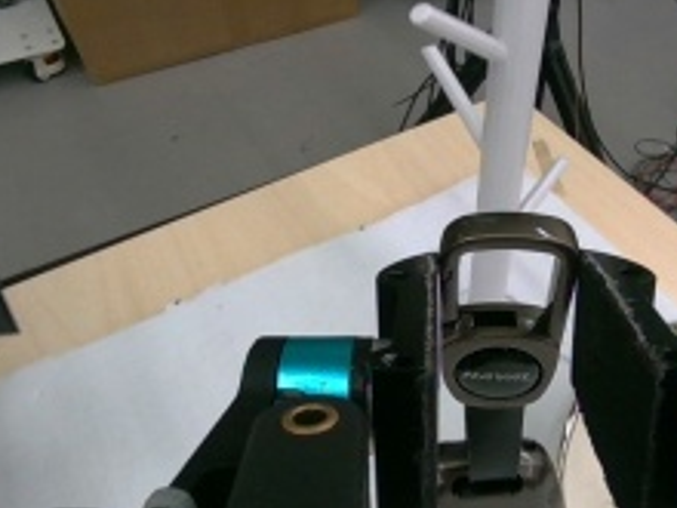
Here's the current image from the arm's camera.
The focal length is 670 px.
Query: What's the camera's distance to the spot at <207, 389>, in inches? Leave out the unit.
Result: 15.1
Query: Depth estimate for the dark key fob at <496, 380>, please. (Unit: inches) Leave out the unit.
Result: 4.2
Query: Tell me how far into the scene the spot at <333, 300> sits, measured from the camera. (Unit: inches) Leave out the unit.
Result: 16.5
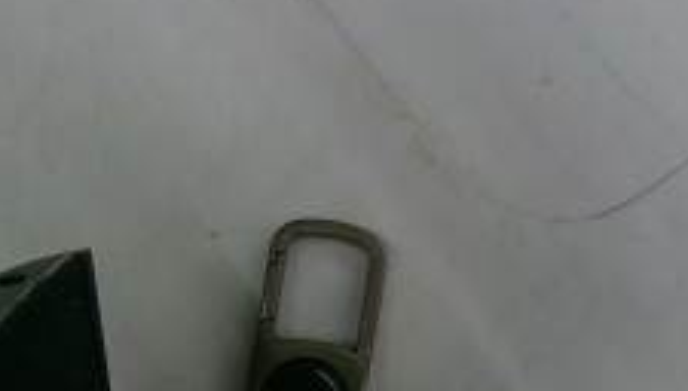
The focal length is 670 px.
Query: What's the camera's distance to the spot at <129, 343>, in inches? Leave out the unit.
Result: 4.7
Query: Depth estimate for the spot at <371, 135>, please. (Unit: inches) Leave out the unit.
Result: 5.0
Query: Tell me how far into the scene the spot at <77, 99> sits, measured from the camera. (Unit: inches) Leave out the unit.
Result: 5.0
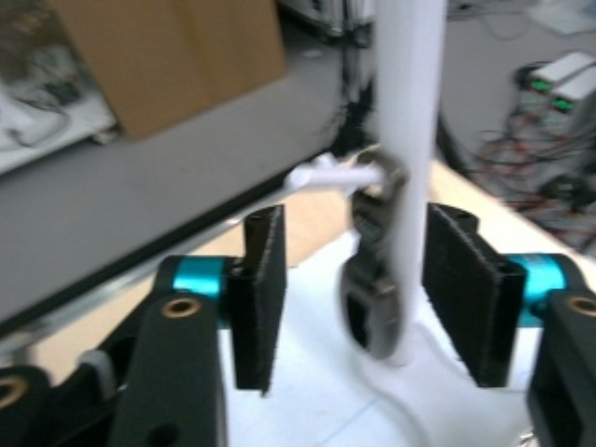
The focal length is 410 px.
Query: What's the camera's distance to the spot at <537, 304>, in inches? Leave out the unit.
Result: 2.9
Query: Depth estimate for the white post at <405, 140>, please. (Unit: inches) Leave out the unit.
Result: 5.4
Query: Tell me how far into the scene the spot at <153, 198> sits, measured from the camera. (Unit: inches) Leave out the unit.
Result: 57.6
